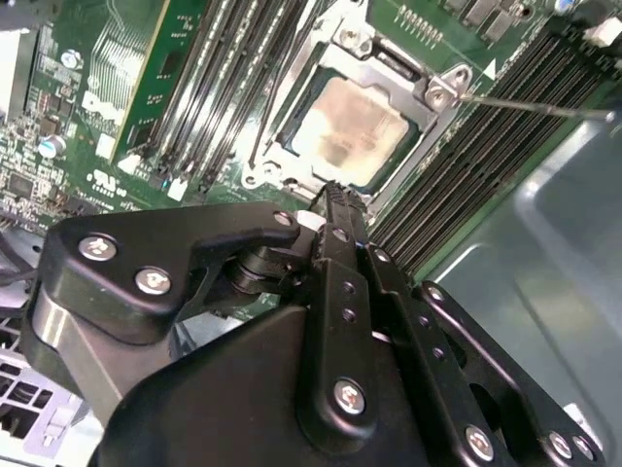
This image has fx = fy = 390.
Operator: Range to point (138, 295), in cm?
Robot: 6.5cm
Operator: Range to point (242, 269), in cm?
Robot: 10.8cm
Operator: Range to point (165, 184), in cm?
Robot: 18.3cm
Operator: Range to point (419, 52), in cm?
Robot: 16.2cm
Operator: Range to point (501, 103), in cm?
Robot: 17.1cm
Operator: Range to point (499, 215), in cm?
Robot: 20.2cm
